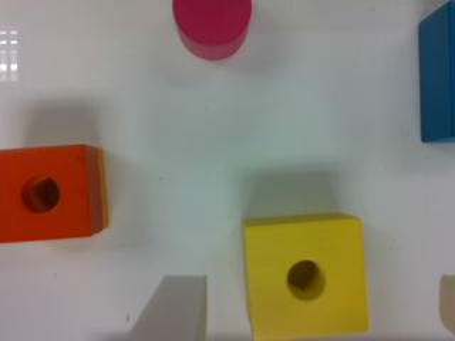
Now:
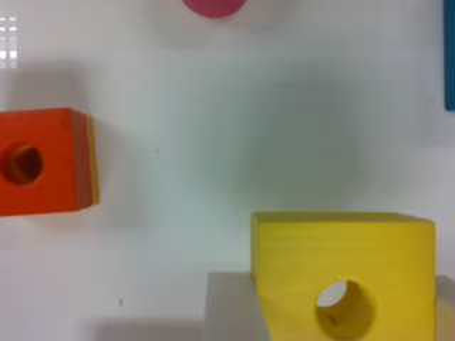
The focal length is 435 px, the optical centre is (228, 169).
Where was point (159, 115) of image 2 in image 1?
[163, 147]
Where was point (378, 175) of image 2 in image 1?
[362, 201]
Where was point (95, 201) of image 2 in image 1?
[105, 225]
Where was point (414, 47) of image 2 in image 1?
[393, 86]
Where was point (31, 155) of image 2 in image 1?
[47, 185]
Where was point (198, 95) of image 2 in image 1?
[198, 129]
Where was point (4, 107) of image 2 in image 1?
[22, 143]
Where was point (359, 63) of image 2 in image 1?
[343, 100]
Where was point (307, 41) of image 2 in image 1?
[297, 81]
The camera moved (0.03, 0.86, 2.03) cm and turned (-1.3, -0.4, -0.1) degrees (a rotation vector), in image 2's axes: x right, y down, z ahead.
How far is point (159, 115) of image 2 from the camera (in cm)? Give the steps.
Match in image 1: (163, 147)
Lens distortion: small
Without the rotation = (163, 147) rotated by (1.3, 0.4, 0.1) degrees = (166, 137)
Disparity in y = 137 - 115 = 22 px
Pixels from centre = 137 - 169 = -32 px
Depth = (focal length * move down - pixels from centre * move ahead) / disparity = (435 * 0.86 - (-32) * 2.03) / 22 = (374.1 - (-64.96)) / 22 = 439.06 / 22 = 20.0 cm
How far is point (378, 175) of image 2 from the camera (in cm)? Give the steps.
Match in image 1: (362, 201)
Lens distortion: small
Without the rotation = (362, 201) rotated by (1.3, 0.4, 0.1) degrees = (365, 191)
Disparity in y = 191 - 175 = 16 px
Pixels from centre = 191 - 169 = 22 px
Depth = (focal length * move down - pixels from centre * move ahead) / disparity = (435 * 0.86 - 22 * 2.03) / 16 = (374.1 - 44.66) / 16 = 329.44 / 16 = 20.6 cm
